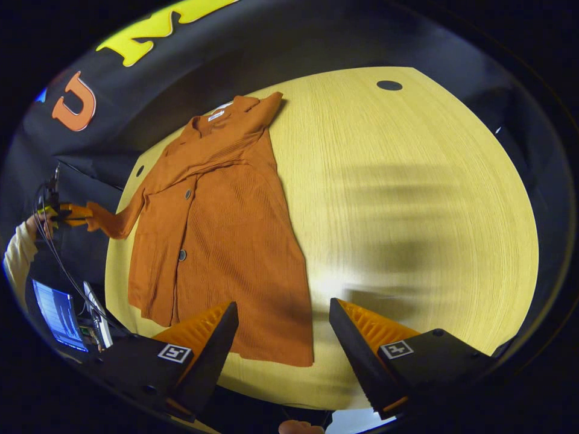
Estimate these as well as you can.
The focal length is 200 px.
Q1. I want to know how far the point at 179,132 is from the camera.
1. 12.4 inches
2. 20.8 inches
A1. 2

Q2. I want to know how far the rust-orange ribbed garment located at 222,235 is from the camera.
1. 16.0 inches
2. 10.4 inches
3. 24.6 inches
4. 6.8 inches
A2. 2

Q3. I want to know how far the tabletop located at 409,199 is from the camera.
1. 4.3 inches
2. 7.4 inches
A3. 2

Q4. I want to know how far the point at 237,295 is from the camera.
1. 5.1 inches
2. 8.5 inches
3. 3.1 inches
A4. 2

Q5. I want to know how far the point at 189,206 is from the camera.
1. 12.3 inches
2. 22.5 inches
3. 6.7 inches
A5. 1

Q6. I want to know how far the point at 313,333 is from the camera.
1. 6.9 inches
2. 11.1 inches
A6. 1

